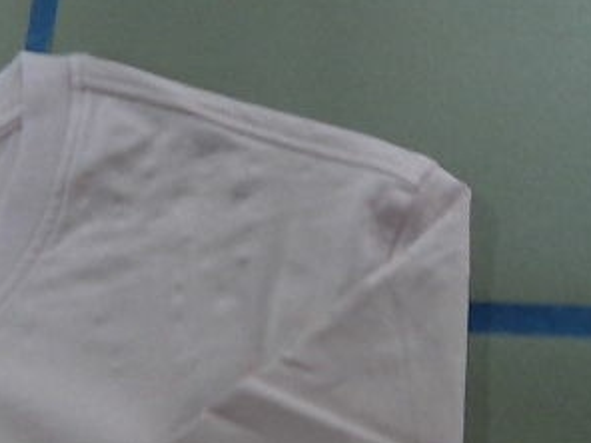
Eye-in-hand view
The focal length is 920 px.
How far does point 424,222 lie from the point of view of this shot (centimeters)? Around 28.9 centimeters
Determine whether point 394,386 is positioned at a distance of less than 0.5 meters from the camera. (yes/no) Yes
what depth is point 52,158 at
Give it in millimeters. Around 329 millimeters
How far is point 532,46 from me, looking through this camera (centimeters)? Around 30.5 centimeters
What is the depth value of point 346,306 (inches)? Around 11.3 inches
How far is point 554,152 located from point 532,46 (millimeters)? Around 39 millimeters
